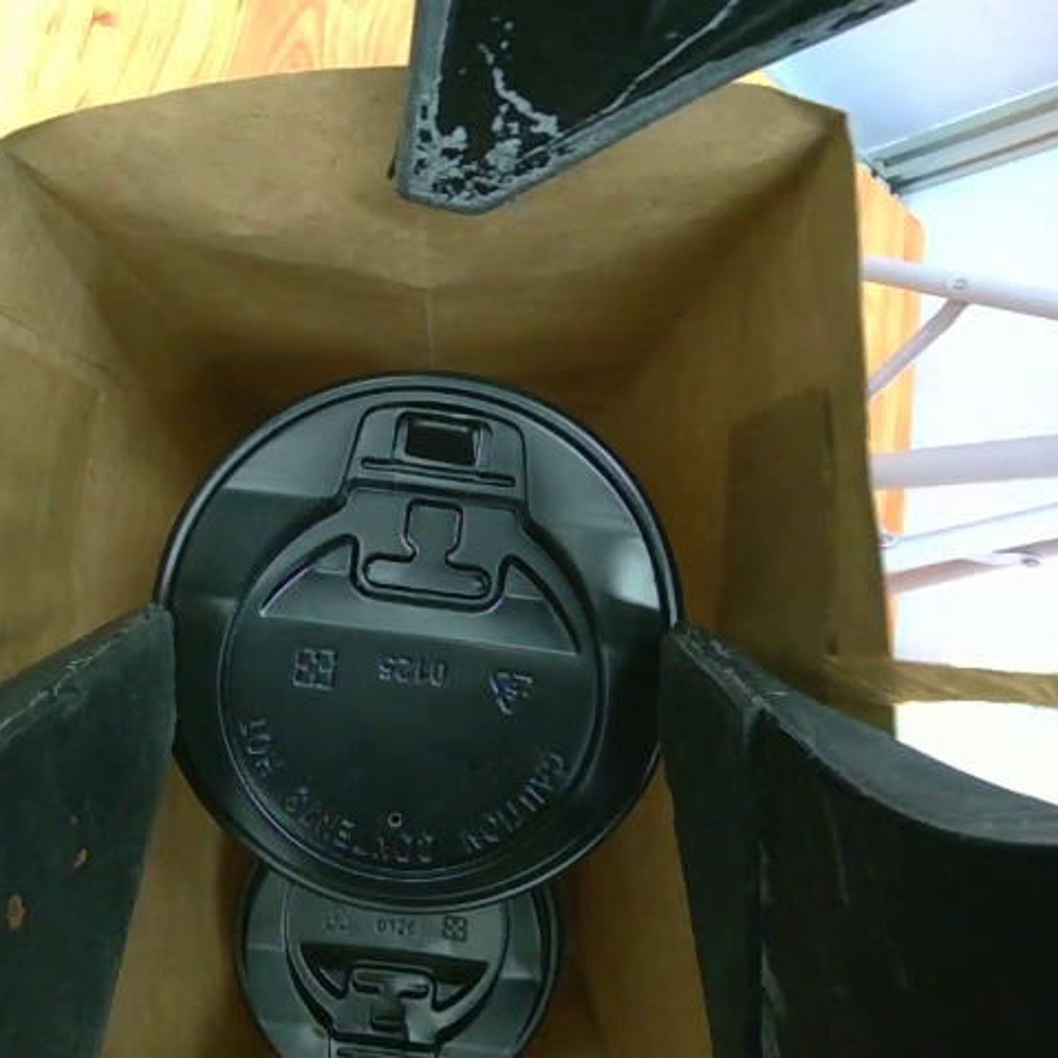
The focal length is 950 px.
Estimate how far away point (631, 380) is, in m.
0.208
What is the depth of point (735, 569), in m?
0.168
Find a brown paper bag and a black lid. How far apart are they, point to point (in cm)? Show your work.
Brown paper bag: pixel (583, 296), depth ≈ 17.4 cm
Black lid: pixel (419, 583), depth ≈ 14.4 cm
Gap in the image plane ≈ 5.8 cm
Depth gap = 17.4 - 14.4 = 3.0 cm
Distance = sqrt(gap in the image plane^2 + depth gap^2) = sqrt(5.8^2 + 3.0^2) = 6.5 cm
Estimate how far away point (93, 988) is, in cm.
10.2
